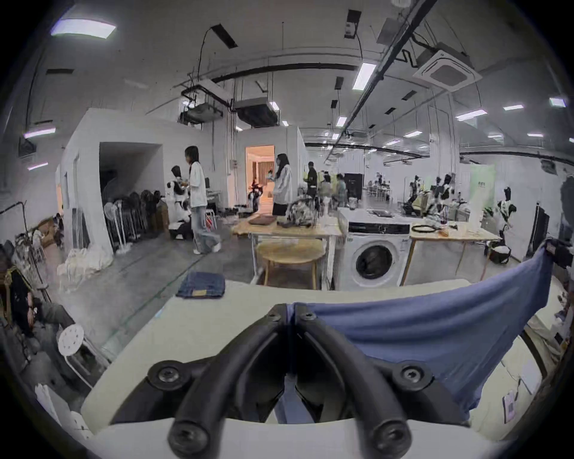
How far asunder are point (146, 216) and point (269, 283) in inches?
156.81

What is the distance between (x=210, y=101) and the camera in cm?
410.5

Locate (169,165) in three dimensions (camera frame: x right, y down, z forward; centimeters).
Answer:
(-326.3, -179.5, 378.4)

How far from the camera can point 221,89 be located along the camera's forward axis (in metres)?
2.88

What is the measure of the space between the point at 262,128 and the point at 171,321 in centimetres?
652.7

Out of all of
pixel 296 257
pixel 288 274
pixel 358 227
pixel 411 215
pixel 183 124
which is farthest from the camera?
pixel 411 215

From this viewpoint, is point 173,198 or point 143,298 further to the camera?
point 173,198

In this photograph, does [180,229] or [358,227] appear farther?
[180,229]

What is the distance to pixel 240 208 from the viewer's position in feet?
11.81

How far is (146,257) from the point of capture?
7.901 ft

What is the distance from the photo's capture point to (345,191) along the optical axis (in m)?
5.98

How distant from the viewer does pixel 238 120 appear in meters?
5.57

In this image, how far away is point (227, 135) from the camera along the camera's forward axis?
517.3 cm

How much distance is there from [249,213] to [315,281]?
2.45 metres

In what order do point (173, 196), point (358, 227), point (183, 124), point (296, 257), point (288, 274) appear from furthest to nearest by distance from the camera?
point (183, 124), point (173, 196), point (288, 274), point (296, 257), point (358, 227)

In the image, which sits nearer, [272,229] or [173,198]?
[272,229]

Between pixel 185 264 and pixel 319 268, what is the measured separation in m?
2.01

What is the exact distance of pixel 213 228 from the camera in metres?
4.04

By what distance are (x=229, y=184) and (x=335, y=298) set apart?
570.7cm

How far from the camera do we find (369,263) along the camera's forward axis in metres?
1.40

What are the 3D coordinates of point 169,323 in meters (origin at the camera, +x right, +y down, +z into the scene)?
(-0.545, 0.436, 0.591)

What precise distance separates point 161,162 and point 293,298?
15.897 feet

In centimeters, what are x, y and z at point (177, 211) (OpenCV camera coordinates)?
(-233.9, -39.7, 314.9)
